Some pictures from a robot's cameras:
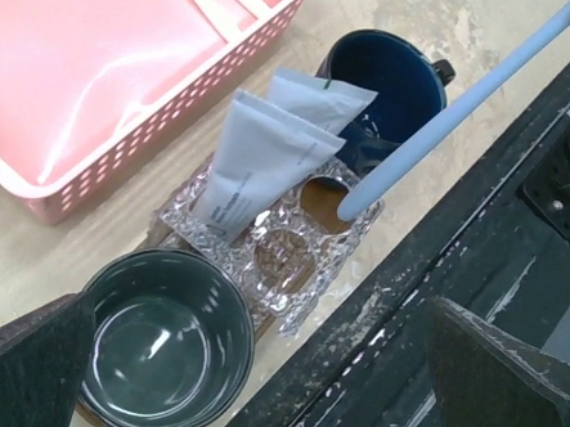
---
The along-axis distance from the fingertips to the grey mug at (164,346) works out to 3 inches.
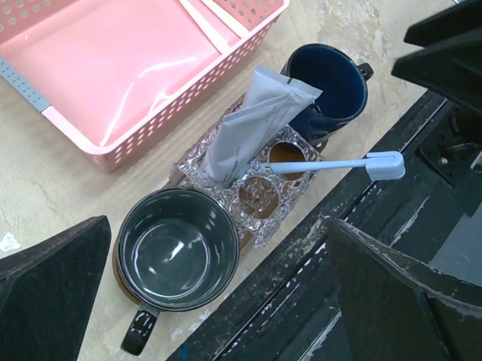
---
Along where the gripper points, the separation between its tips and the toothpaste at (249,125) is 4 inches.
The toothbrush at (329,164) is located 7 inches from the end effector's fingertips.
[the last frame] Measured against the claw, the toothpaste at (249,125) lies right.
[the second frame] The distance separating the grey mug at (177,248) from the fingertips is 8 inches.
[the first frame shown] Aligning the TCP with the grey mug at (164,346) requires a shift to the left.
